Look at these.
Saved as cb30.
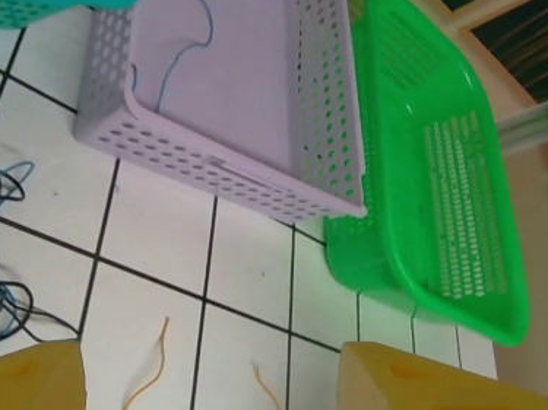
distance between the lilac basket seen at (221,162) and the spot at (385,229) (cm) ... 16.8
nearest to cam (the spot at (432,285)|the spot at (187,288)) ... spot at (187,288)
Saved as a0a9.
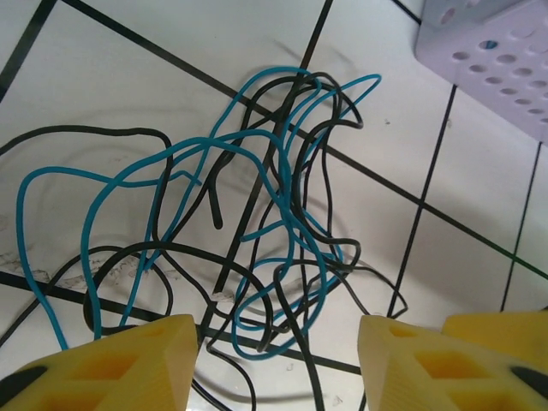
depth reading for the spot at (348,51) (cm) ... 17.7
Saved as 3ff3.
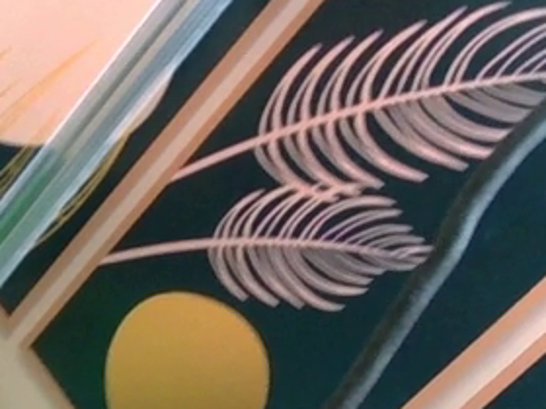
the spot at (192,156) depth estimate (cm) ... 76.1
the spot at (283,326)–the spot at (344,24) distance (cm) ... 27.6
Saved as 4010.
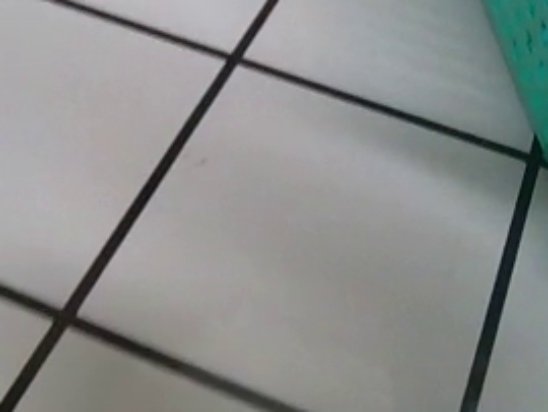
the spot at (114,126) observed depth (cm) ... 24.1
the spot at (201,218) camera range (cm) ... 22.3
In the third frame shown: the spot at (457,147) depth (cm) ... 66.2
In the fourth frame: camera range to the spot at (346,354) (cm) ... 20.2
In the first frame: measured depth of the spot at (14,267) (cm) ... 34.4
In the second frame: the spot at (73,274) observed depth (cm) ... 12.3
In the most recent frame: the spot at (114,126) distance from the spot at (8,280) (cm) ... 5.6
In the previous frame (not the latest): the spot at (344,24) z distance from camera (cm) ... 71.7
